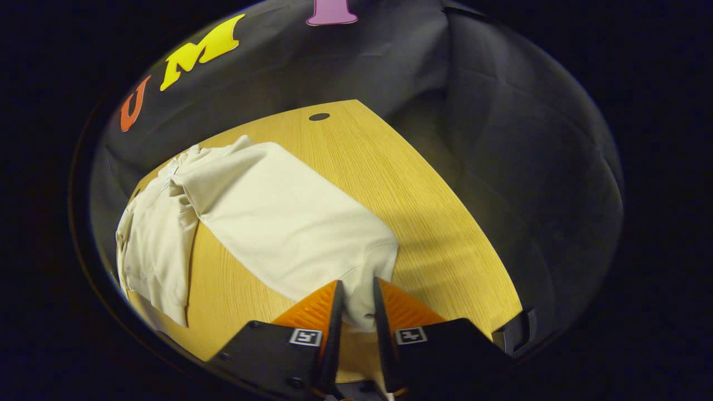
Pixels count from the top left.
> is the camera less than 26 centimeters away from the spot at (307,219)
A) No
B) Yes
B
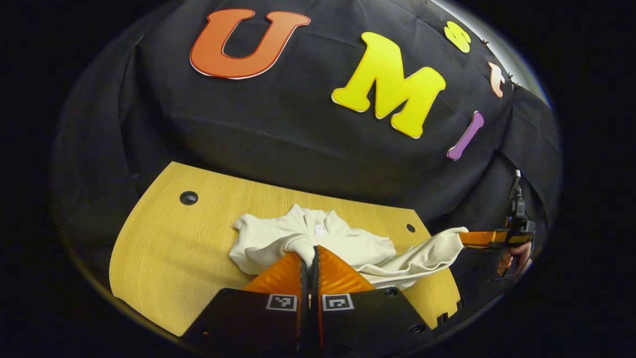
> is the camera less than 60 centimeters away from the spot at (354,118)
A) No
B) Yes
B
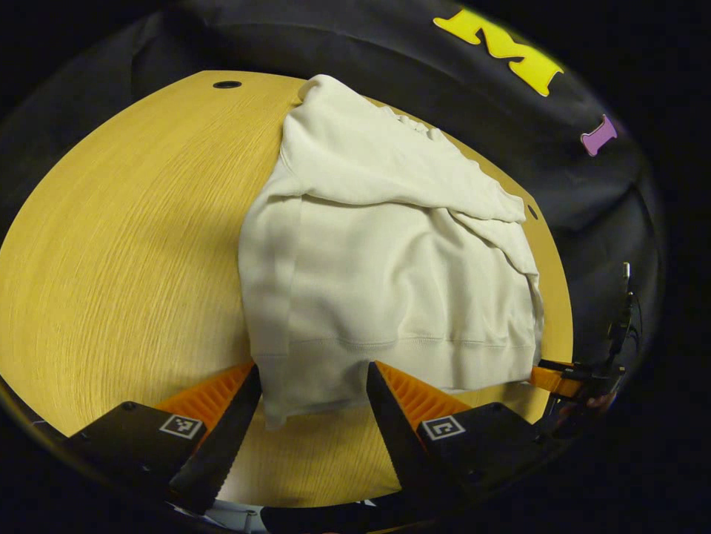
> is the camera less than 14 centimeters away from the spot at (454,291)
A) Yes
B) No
B
